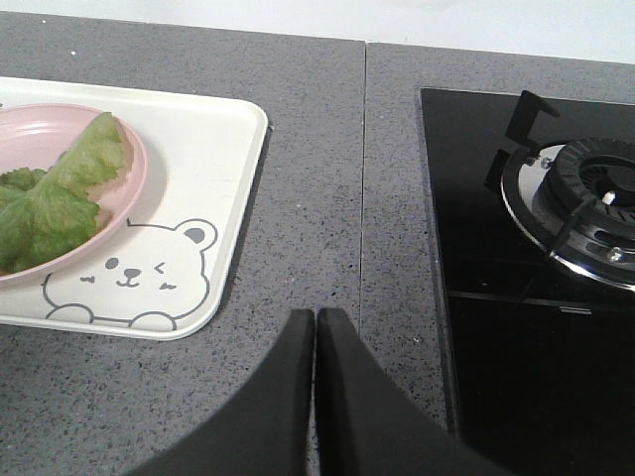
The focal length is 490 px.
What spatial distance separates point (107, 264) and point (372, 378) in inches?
12.69

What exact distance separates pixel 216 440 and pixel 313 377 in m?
0.034

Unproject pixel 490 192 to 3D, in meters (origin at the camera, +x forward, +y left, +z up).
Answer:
(0.432, -0.152, 0.025)

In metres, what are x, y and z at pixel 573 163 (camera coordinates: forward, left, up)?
(0.413, -0.214, 0.049)

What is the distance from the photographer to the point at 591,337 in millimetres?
338

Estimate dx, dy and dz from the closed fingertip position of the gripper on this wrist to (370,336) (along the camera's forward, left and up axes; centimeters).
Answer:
(21.7, -3.7, -4.9)

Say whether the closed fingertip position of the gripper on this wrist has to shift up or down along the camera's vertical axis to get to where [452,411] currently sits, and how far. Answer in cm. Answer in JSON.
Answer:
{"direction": "down", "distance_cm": 8.6}

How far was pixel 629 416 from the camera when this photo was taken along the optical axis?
0.301 metres

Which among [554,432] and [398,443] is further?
[554,432]

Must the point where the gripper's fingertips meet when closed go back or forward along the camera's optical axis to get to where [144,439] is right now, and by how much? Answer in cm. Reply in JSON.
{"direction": "forward", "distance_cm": 16.5}

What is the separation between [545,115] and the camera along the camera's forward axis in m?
0.506

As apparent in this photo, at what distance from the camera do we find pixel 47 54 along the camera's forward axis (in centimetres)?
55.9

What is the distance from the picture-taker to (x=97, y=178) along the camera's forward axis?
39.1 cm

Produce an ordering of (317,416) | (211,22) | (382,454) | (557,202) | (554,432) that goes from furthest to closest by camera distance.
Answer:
(211,22) > (557,202) > (554,432) > (317,416) > (382,454)

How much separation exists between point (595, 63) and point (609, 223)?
328 millimetres

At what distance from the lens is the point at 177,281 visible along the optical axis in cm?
35.6

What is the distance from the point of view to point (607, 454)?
285 mm

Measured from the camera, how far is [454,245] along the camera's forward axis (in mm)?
389

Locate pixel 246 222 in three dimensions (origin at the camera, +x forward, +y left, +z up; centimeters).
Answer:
(40.1, 5.8, -0.1)

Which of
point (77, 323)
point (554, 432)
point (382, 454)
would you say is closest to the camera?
point (382, 454)

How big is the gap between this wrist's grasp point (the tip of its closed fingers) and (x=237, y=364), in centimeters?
21.4

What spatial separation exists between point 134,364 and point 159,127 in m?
0.243

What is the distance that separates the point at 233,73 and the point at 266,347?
33.9 centimetres

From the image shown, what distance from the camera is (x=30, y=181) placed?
0.399 meters

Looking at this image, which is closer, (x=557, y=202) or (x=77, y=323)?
(x=77, y=323)

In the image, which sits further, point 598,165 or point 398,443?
point 598,165

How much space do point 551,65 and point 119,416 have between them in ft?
1.917
